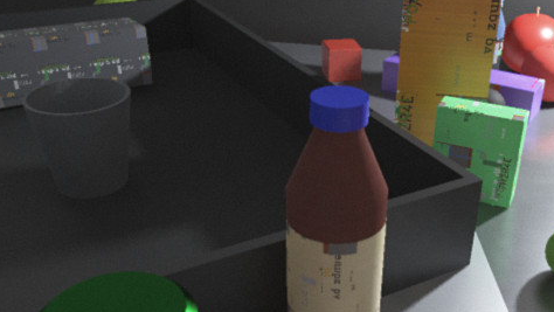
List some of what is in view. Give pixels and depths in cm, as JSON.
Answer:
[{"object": "box", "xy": [447, 35], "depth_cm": 60.4}, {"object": "cube", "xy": [341, 60], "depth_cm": 83.5}]

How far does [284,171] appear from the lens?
0.627 m

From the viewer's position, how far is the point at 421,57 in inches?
24.36

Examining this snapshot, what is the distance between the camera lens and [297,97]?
0.688 meters

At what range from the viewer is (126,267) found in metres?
0.498

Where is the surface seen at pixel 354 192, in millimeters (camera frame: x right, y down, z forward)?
(40, 19, 332)

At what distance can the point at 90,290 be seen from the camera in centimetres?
28.6

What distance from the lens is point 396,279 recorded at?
461 millimetres

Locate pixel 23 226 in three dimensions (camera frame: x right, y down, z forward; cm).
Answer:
(-20.3, 5.7, 55.2)

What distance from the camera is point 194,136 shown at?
0.700 metres

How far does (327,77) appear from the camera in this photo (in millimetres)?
849
